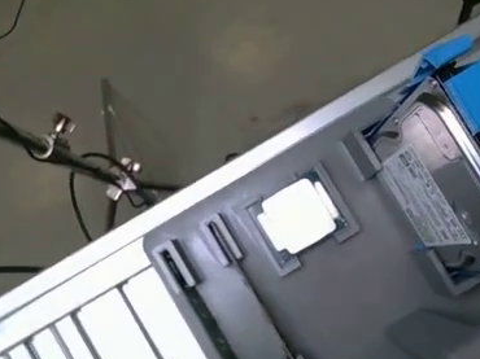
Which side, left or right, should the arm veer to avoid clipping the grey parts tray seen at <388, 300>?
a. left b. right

a

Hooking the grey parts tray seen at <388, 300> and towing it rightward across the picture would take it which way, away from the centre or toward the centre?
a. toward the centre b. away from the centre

b

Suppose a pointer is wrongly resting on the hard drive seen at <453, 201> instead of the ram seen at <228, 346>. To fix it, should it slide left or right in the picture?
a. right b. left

b

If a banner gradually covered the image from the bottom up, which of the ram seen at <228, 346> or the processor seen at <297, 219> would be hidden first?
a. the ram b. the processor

a

